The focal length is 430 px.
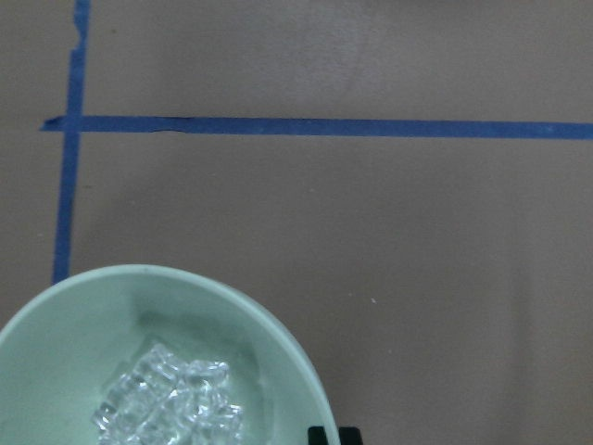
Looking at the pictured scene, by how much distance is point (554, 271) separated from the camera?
24.2 centimetres

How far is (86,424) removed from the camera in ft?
0.63

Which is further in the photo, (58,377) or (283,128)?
(283,128)

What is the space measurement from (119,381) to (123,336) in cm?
2.2

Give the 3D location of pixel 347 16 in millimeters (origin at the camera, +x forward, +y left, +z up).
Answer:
(250, -29, 120)

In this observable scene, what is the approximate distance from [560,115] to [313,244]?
16.1 centimetres

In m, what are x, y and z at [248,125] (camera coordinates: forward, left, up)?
(0.246, 0.028, 0.055)

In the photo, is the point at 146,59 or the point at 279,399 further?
the point at 146,59

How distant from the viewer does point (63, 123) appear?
248 mm

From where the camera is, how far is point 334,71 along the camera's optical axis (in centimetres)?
24.8

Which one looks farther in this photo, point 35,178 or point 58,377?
point 35,178

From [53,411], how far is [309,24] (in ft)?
0.77

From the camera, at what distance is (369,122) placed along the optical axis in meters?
0.25

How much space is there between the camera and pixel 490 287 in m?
0.24

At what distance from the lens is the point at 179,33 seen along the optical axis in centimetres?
25.0

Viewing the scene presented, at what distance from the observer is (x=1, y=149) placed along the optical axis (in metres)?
0.25

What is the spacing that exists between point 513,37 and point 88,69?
249 mm

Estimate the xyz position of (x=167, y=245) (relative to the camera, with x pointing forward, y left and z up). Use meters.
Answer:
(0.243, 0.074, -0.014)

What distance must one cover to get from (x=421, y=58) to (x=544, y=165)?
0.09 m

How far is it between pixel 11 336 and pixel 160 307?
5.7cm

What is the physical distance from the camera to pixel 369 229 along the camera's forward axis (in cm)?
24.3
